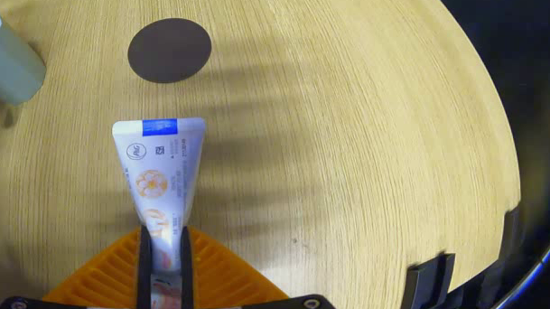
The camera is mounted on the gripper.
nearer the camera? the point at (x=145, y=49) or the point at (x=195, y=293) Depth-wise, of the point at (x=145, y=49) and the point at (x=195, y=293), the nearer is the point at (x=195, y=293).
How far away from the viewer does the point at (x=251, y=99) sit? Along the camera's viewing axis, the point at (x=251, y=99) is 11 inches out.
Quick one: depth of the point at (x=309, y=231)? The point at (x=309, y=231) is at a depth of 10 inches.
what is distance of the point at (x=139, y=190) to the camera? The distance from the camera to the point at (x=139, y=190) is 5 inches.
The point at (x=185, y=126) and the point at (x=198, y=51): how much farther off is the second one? The distance from the camera to the point at (x=198, y=51) minus the distance to the point at (x=185, y=126) comes out to 7 inches.
